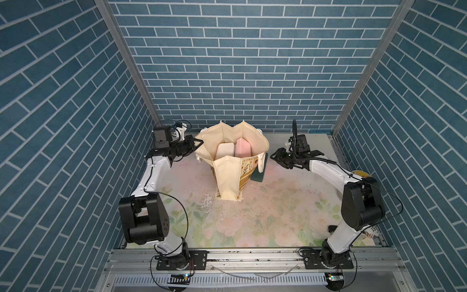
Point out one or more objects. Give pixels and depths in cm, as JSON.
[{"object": "pink pencil case", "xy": [243, 147], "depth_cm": 92.9}, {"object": "aluminium front rail", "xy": [121, 269], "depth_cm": 74.3}]
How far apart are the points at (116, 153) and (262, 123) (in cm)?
84.4
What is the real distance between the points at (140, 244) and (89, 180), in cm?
37.9
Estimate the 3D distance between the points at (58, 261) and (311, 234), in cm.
92.7
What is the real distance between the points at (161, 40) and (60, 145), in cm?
58.9
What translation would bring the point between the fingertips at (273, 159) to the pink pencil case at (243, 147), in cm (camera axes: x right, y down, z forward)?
-15.8, -6.1, -0.3
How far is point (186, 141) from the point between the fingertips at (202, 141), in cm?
10.5
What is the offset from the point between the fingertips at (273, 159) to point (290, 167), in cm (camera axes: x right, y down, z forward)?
6.5, 3.2, -7.9
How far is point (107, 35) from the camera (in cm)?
75.4
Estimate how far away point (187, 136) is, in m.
0.750
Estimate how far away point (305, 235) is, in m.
0.820
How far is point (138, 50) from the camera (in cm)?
85.2
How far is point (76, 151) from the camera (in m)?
0.607
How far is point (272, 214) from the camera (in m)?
0.883
